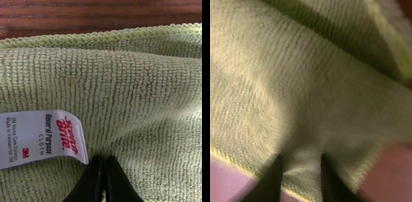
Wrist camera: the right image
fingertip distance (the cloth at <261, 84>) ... 4.7 cm
